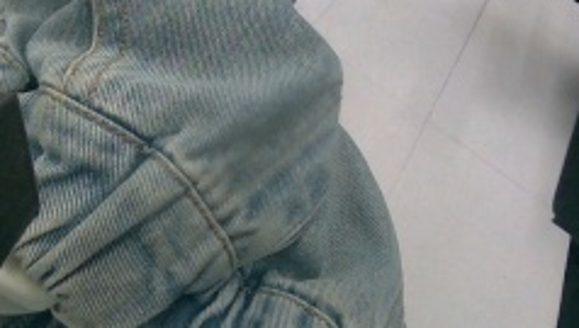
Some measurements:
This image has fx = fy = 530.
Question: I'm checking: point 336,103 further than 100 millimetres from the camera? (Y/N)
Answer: Y

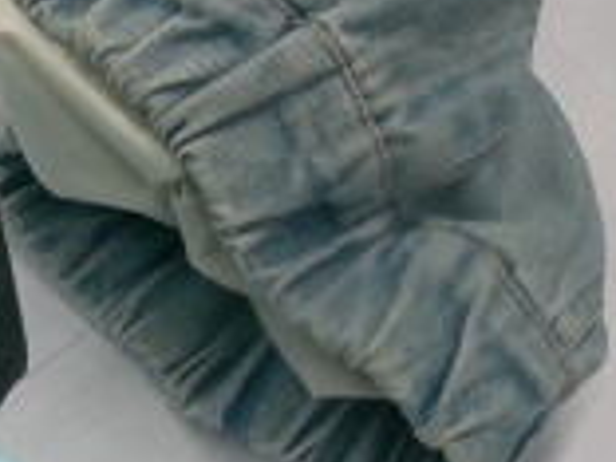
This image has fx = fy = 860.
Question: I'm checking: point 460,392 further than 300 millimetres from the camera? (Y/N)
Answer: N

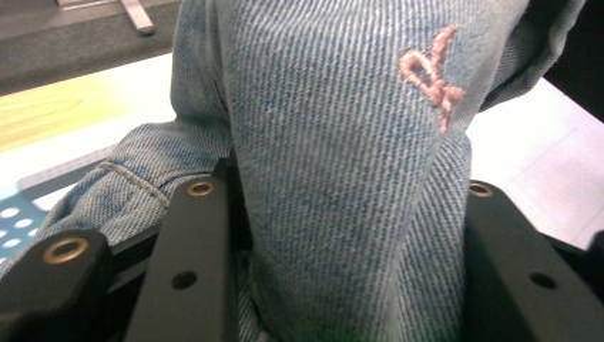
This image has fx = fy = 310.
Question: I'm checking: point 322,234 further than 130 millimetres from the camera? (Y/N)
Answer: N

